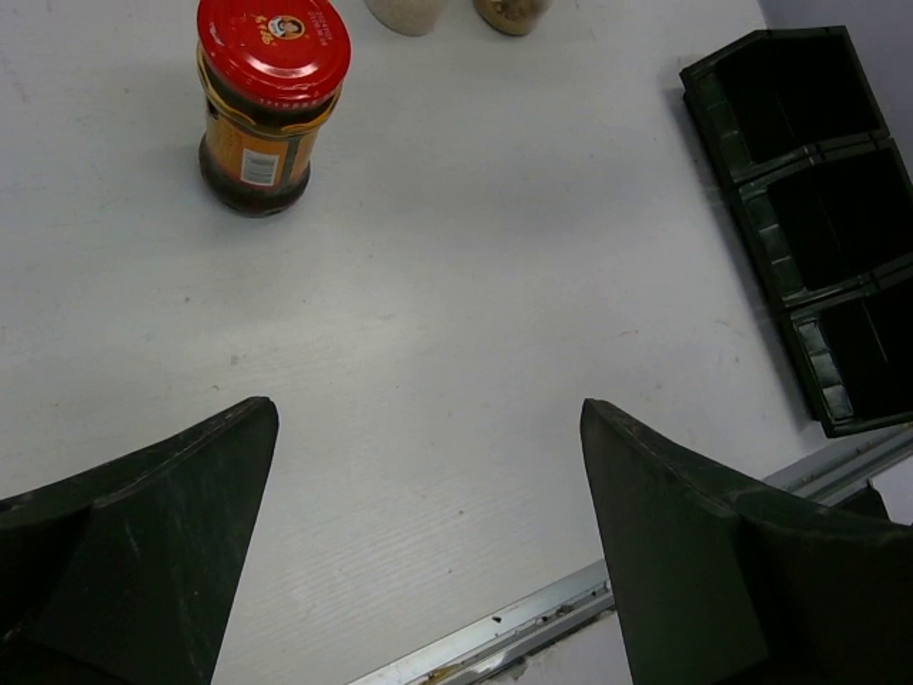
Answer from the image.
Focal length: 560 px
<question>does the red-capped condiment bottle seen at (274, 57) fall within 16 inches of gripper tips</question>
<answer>Yes</answer>
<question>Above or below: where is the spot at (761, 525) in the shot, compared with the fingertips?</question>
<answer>Below</answer>
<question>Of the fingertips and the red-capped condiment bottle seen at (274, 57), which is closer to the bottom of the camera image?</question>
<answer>The fingertips</answer>
